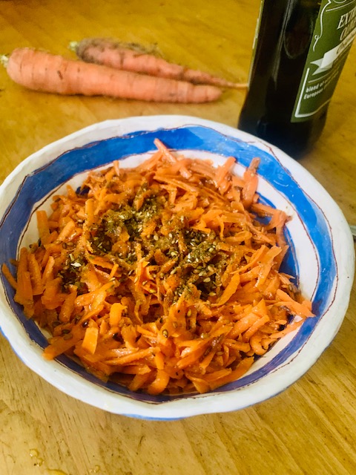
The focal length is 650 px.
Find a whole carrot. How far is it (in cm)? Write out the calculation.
Position in the image: (141, 61)
Edge pixels: (71, 44), (245, 87)
Size in pixels = sqrt((245 - 71)^2 + (87 - 44)^2) = 179 px
Real size: about 17.0 cm
Depth = focal length * real size / size in pixels = 650 * 17.0 / 179 = 61.7 cm
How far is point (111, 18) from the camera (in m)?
0.690
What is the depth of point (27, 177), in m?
0.450
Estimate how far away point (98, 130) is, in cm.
47.9
